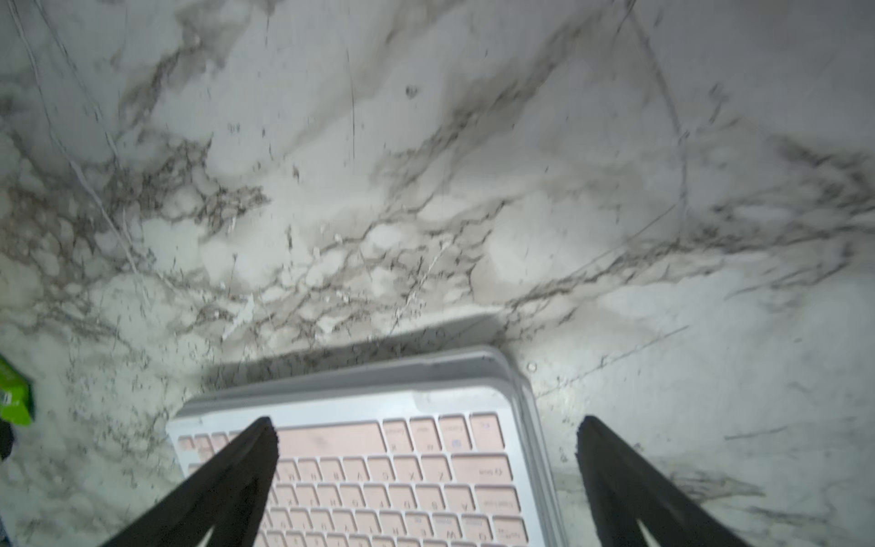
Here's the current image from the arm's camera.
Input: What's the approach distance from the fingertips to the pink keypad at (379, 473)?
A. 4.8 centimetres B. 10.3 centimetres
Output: A. 4.8 centimetres
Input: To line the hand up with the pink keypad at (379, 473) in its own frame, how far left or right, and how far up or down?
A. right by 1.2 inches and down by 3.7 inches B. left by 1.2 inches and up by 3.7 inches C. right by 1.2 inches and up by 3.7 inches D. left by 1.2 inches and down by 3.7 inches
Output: D. left by 1.2 inches and down by 3.7 inches
